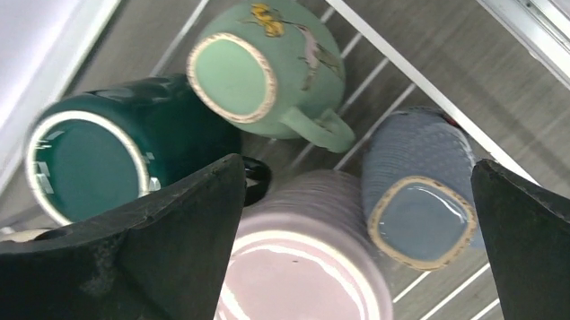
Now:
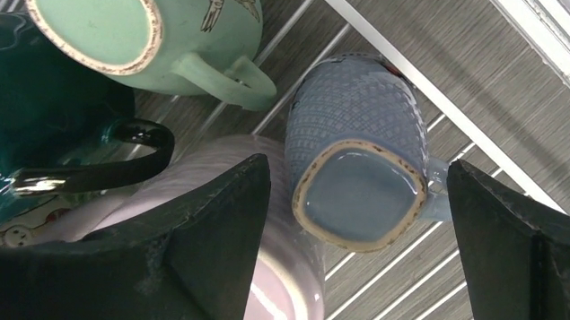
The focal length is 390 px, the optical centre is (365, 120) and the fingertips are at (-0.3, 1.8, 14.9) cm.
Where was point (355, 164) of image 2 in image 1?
[419, 196]
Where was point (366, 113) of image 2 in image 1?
[428, 156]
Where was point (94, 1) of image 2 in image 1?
[232, 70]
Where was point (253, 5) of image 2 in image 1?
[338, 69]
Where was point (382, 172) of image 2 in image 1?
[441, 203]
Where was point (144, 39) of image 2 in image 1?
[262, 97]
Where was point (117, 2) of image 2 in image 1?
[247, 71]
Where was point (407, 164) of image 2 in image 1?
[460, 197]
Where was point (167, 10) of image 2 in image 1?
[280, 76]
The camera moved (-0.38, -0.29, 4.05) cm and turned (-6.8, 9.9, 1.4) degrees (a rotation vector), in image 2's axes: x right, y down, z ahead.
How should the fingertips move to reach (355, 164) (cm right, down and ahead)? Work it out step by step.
Match in image 1: (419, 196)
Lens distortion: small
With the camera's turn undone = (419, 196) rotated by (6.8, -9.9, -1.4) degrees = (352, 148)
Shift in y = 148 - 164 = -16 px
Pixels from centre = 148 - 120 = 28 px
Depth = (focal length * move down - pixels from centre * move ahead) / shift = (390 * (-0.29) - 28 * 4.05) / (-16) = (-113.1 - 113.4) / (-16) = -226.5 / (-16) = 14.2 cm
Right of the camera = (x - centre x) * depth / focal length = (355 - 365) * 14.2 / 390 = -0.4 cm
Down from the camera = (y - centre y) * depth / focal length = (164 - 120) * 14.2 / 390 = 1.6 cm
From the fingertips = (right, down, depth) - fingertips = (-0.4, 1.6, 14.2) - (-0.3, 1.8, 14.9) = (-0.1, -0.2, -0.7) cm
If I closed now, would that point be between the fingertips? yes
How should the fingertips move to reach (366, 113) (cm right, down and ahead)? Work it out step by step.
Match in image 1: (428, 156)
Lens distortion: small
With the camera's turn undone = (428, 156) rotated by (6.8, -9.9, -1.4) degrees = (360, 109)
Shift in x = 360 - 366 = -6 px, too small to triangulate
Estimated depth: about 14.6 cm
Right of the camera = (x - centre x) * depth / focal length = (366 - 365) * 14.6 / 390 = 0.0 cm
Down from the camera = (y - centre y) * depth / focal length = (113 - 120) * 14.6 / 390 = -0.3 cm
From the fingertips = (right, down, depth) - fingertips = (0.0, -0.3, 14.6) - (-0.3, 1.8, 14.9) = (0.3, -2.1, -0.3) cm
If I closed now, would that point be between the fingertips? maybe
